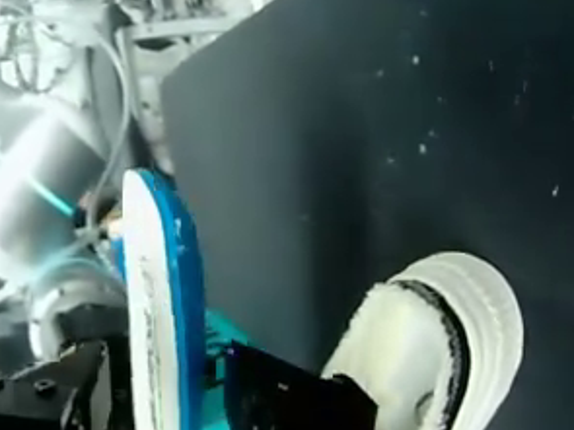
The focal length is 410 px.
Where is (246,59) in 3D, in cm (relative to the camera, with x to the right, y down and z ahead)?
(-3.1, -13.8, 34.8)

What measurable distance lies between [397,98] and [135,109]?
3.676ft

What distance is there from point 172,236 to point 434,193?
14.7 cm

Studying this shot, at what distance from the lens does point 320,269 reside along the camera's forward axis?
1.033 ft

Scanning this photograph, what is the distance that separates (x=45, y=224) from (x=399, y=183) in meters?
0.290

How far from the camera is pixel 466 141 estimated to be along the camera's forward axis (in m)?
0.173

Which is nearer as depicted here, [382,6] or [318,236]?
[382,6]

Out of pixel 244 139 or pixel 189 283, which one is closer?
pixel 189 283

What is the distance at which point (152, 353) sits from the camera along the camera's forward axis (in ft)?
0.384

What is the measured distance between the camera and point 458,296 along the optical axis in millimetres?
157

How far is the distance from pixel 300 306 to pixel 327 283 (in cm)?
6.0

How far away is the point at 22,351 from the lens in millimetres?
1550

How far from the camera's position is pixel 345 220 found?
0.274m

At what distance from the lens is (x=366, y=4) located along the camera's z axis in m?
0.201

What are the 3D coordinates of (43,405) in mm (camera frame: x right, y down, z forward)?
(-46, 40, 66)

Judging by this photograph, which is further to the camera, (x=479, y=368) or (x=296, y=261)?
(x=296, y=261)

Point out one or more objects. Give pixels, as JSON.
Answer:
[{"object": "insole", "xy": [158, 310]}]

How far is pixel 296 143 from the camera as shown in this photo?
309 mm
